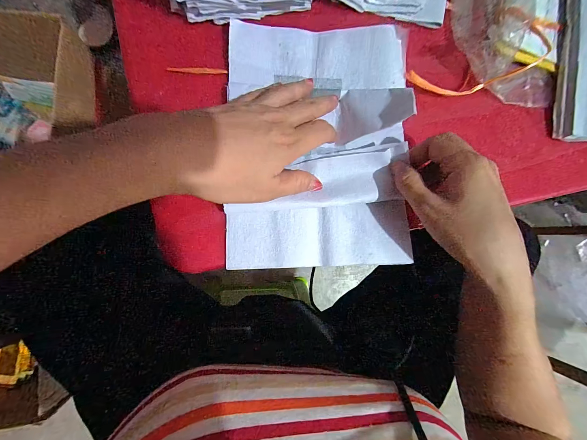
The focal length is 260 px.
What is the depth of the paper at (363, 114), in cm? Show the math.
Endpoints: (324, 31), (324, 266)
True size ~ 22.4 cm
Apparent size = 266 - 31 = 235 px
Depth = focal length * true size / apparent size = 260 * 22.4 / 235 = 24.8 cm
